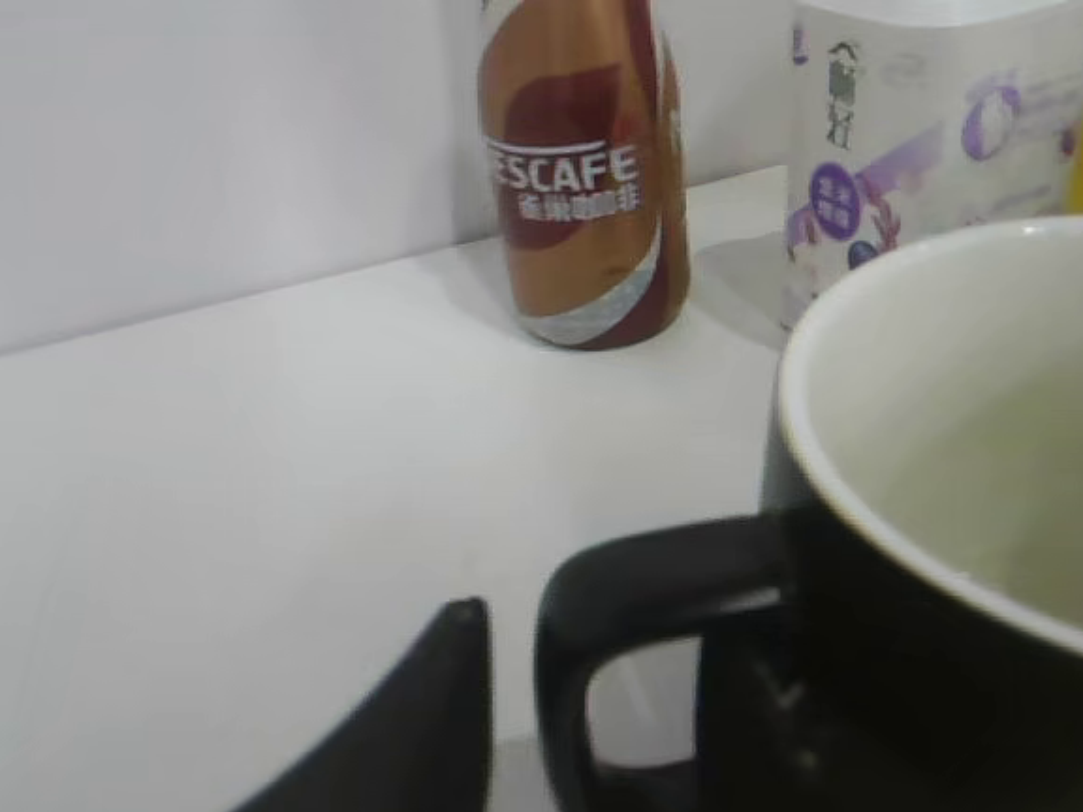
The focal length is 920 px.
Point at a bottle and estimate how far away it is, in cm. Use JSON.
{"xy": [576, 76], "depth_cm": 23.3}
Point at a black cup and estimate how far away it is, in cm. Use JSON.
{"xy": [914, 737], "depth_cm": 8.5}
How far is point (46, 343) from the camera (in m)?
0.32
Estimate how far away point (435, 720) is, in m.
0.09
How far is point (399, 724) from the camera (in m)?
0.09
